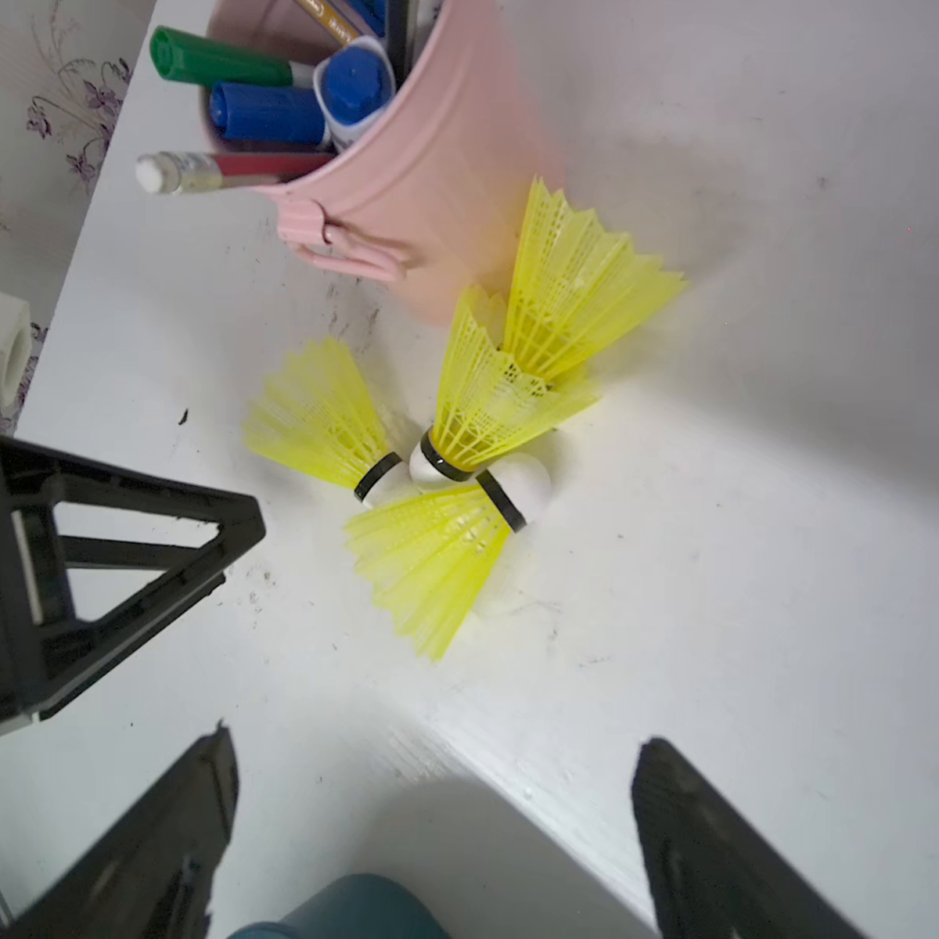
Input: how should the end effector move to reach the pink pen cup located at (x=421, y=188), relative to itself
I need it in cm. Return JSON. Use signs: + is left and up and forward.
Output: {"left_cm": 0.0, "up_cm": 8.7, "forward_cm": 11.0}
Input: Could you work out how far sideways the hand has to go to line up with the shuttlecocks located at (x=427, y=561), in cm? Return JSON. Positive means left.
Output: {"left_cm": -0.3}
Input: Would moving the gripper 20cm in its pointing direction leave it still before the shuttlecocks located at (x=427, y=561)? Return JSON.
Output: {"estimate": false}
